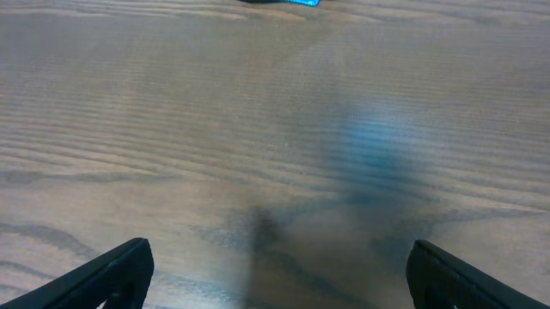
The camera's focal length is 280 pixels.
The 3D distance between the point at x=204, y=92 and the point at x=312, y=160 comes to 114 millimetres.
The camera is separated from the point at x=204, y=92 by 246 millimetres.
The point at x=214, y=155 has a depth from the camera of 216 millimetres.
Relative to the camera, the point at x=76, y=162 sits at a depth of 223 millimetres.
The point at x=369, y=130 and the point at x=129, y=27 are 268 millimetres apart.
